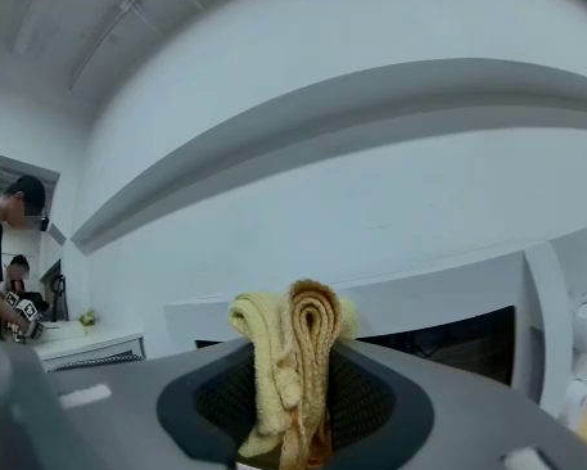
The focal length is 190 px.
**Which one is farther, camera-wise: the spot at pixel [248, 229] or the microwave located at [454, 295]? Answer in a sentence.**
Looking at the spot at pixel [248, 229] and the microwave located at [454, 295], the one further back is the spot at pixel [248, 229].

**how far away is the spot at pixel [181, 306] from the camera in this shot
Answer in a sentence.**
The range from the camera to the spot at pixel [181, 306] is 17.0 cm.

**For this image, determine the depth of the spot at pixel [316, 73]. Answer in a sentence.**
The distance between the camera and the spot at pixel [316, 73] comes out to 46.5 cm.

